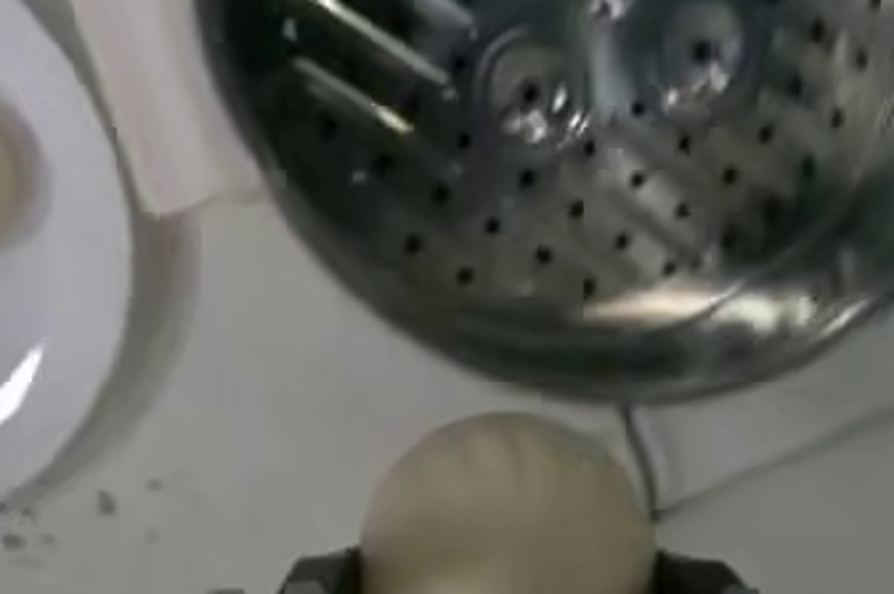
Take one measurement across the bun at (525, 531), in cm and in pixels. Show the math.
Real span: about 7.9 cm
Endpoints: (362, 531), (653, 531)
Span in the image = 653 - 362 = 291 px
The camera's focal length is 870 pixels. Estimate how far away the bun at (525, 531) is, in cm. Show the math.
Distance from the camera = focal length * real span / span in the image = 870 * 7.9 / 291 = 23.6 cm
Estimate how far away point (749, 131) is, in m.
0.35
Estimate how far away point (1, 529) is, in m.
0.48
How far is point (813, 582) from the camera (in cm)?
61.9
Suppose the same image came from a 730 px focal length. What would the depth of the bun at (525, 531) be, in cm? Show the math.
Distance from the camera = focal length * real span / span in the image = 730 * 7.9 / 291 = 19.8 cm
